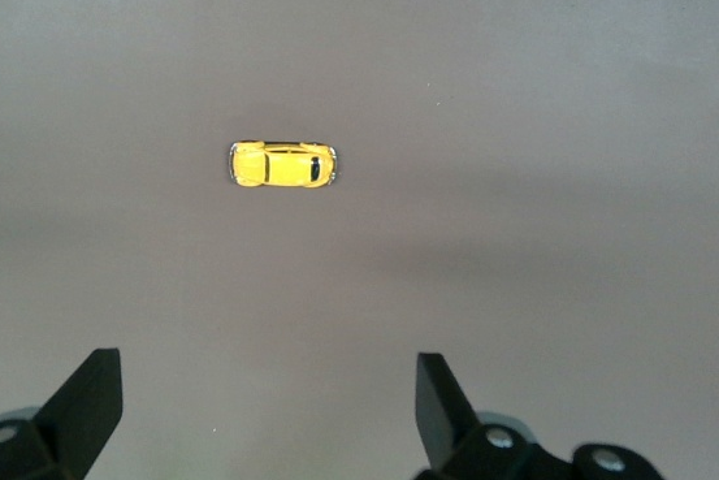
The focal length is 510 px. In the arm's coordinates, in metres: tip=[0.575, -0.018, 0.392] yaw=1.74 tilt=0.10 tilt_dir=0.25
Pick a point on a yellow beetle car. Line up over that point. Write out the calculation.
Yellow beetle car: at (278, 164)
Spot straight below the gripper: (288, 164)
Gap right in the image ≈ -0.010 m
Gap up in the image ≈ 0.001 m
Image right, in the arm's axes = (cos(yaw), sin(yaw)) = (cos(1.74), sin(1.74)) = (-0.168, 0.986)
Image up, in the arm's axes = (-sin(yaw), cos(yaw)) = (-0.986, -0.168)
Move = gap right · image right + gap up · image up = -0.010 · (-0.168, 0.986) + 0.001 · (-0.986, -0.168) = (0.001, -0.010) m
New position = tip + move = (0.575, -0.018) + (0.001, -0.010) = (0.576, -0.028) m
Length of the move = √(0.001² + (-0.010)²) = 0.010 m
Lined up to begin with (within 0.02 m)? 0.010 < 0.02, so yes
